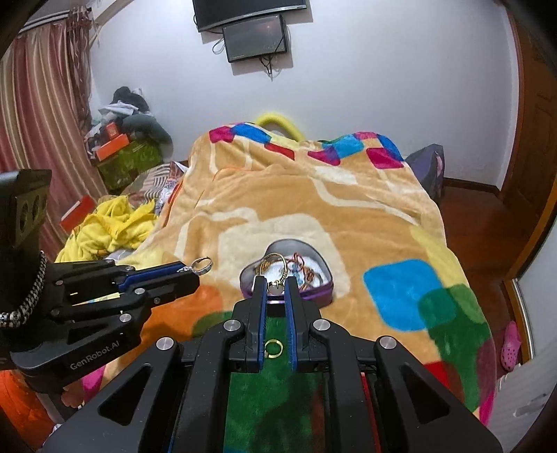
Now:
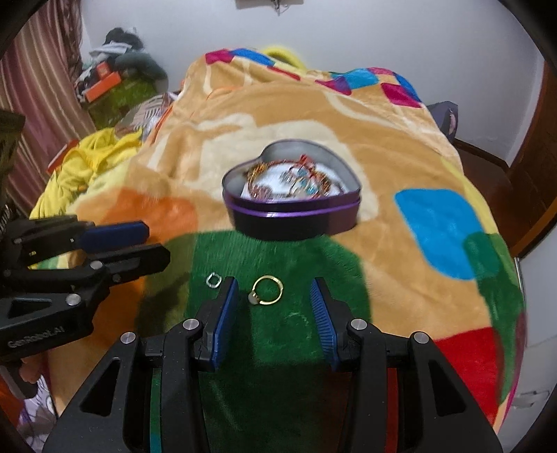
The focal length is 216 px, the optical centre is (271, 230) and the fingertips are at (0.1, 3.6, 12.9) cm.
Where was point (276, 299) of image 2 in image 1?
[279, 353]
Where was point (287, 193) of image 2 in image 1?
[284, 283]
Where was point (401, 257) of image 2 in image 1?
[364, 321]
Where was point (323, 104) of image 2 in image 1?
[312, 195]
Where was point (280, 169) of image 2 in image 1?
[279, 264]
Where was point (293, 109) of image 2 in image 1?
[287, 203]
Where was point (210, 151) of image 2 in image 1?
[224, 244]
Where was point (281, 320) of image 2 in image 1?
[282, 366]
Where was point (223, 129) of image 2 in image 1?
[233, 221]
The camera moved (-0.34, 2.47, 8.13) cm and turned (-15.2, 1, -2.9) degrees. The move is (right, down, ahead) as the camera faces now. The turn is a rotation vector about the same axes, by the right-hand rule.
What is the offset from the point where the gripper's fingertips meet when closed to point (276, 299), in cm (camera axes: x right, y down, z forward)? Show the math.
Same point in image 1: (279, 353)
Lens distortion: too large to triangulate
Depth by eye ≈ 12.5 cm
Right of the camera = (x − centre x) × depth / focal length = (276 − 271) × 12.5 / 216 = 0.3 cm
Down from the camera = (y − centre y) × depth / focal length = (299 − 230) × 12.5 / 216 = 4.0 cm
Offset = (right, down, depth) − fingertips = (0.3, 4.0, 12.5) − (0.1, 3.6, 12.9) = (0.2, 0.4, -0.4) cm
Between the fingers? yes
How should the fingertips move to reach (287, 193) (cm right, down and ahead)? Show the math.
Same point in image 1: (284, 283)
Lens distortion: too large to triangulate
Depth by eye ≈ 15.9 cm
Right of the camera = (x − centre x) × depth / focal length = (287 − 271) × 15.9 / 216 = 1.2 cm
Down from the camera = (y − centre y) × depth / focal length = (193 − 230) × 15.9 / 216 = -2.7 cm
Offset = (right, down, depth) − fingertips = (1.2, -2.7, 15.9) − (0.1, 3.6, 12.9) = (1.1, -6.3, 3.0) cm
Between the fingers? no
